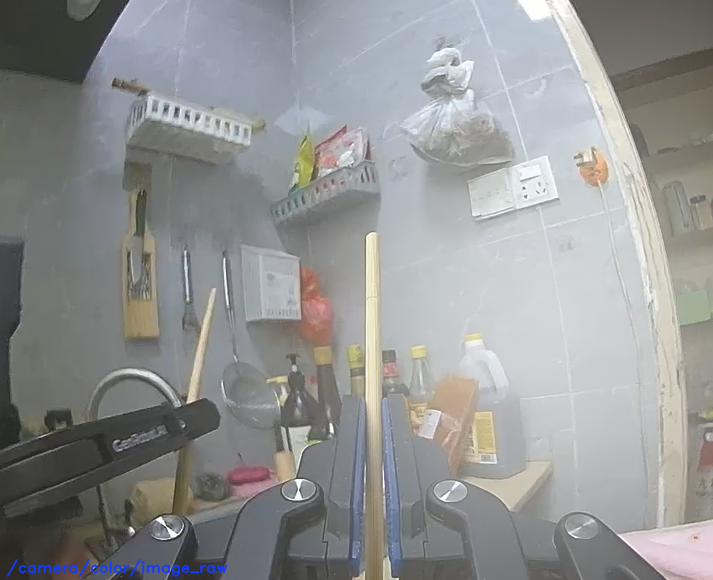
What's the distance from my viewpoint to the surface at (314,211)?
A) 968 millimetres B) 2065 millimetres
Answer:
A) 968 millimetres
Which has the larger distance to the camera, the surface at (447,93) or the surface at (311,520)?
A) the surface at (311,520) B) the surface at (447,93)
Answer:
B) the surface at (447,93)
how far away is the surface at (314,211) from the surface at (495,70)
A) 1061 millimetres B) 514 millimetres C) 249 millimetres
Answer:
B) 514 millimetres
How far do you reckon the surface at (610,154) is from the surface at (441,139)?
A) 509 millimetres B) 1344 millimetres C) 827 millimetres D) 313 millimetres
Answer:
D) 313 millimetres
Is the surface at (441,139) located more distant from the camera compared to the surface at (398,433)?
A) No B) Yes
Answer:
B) Yes
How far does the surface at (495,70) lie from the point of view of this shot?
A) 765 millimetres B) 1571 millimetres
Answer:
A) 765 millimetres
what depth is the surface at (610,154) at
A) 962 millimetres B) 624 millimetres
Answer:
B) 624 millimetres
